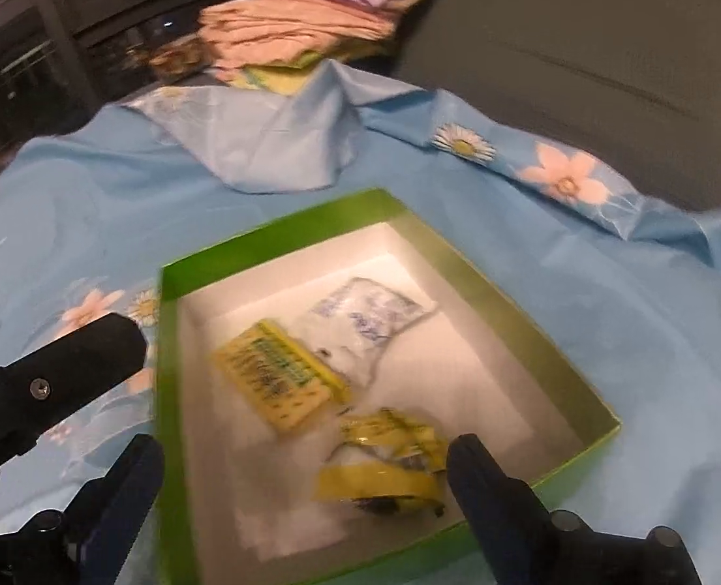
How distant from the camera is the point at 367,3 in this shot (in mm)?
478

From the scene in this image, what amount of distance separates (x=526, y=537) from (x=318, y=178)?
49.8 centimetres

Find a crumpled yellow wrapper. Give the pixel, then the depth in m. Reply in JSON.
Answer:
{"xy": [382, 469], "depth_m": 0.167}

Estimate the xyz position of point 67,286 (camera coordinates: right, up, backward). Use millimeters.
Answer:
(-418, 18, -469)

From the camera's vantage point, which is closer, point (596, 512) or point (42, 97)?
point (596, 512)

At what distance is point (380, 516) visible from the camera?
0.195 meters

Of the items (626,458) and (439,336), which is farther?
(439,336)

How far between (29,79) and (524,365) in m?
1.429

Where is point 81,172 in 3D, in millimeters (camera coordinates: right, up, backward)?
(-445, 210, -522)

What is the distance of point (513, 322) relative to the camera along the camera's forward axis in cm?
20.9

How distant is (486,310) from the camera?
0.234 meters

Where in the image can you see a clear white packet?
[369, 313]

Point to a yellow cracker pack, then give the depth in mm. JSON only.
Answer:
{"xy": [278, 378], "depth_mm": 258}

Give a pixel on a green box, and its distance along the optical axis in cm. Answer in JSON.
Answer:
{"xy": [170, 378], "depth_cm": 22.2}

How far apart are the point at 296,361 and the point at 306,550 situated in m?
0.126

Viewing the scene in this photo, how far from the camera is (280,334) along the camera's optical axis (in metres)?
0.293

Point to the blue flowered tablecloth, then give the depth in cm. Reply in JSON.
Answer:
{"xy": [49, 222], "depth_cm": 50.8}

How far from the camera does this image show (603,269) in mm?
310

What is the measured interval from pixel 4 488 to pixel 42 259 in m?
0.409

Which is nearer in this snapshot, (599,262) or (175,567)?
(175,567)

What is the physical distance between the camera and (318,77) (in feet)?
1.604

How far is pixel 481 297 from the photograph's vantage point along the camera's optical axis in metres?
0.234
